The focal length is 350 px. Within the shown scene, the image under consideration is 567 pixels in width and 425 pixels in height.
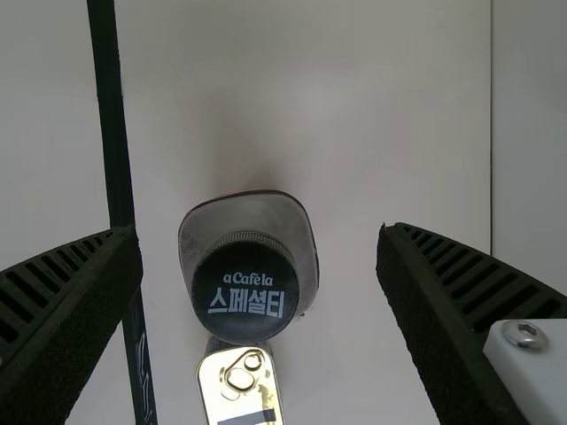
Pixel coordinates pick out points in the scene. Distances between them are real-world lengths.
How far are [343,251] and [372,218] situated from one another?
37 mm

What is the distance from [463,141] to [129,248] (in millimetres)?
281

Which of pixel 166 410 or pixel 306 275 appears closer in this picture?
pixel 306 275

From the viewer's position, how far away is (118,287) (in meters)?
0.099

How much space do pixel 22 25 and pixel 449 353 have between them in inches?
13.48

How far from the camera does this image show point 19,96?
26.4 cm

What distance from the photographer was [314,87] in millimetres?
279

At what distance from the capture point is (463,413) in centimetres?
6.2

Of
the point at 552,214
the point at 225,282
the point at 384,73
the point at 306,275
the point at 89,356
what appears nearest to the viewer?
the point at 89,356

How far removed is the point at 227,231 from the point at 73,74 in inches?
8.59

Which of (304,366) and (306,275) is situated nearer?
(306,275)

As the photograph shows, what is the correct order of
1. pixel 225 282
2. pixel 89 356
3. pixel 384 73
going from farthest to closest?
1. pixel 384 73
2. pixel 225 282
3. pixel 89 356

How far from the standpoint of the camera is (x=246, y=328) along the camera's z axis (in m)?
0.125

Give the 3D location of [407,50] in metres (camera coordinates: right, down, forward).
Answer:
(0.100, -0.132, 0.281)

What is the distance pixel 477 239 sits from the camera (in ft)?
0.990

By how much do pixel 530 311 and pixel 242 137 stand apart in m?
0.238

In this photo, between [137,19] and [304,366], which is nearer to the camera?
[137,19]

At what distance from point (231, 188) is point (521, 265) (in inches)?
9.48

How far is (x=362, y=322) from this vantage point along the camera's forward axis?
11.87 inches

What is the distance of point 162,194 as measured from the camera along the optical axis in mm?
278

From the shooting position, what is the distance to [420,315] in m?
0.082

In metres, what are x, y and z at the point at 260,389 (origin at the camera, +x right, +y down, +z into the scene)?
(-0.017, 0.129, 0.253)

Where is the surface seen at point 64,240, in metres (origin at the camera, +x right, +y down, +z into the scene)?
(-0.176, 0.023, 0.277)
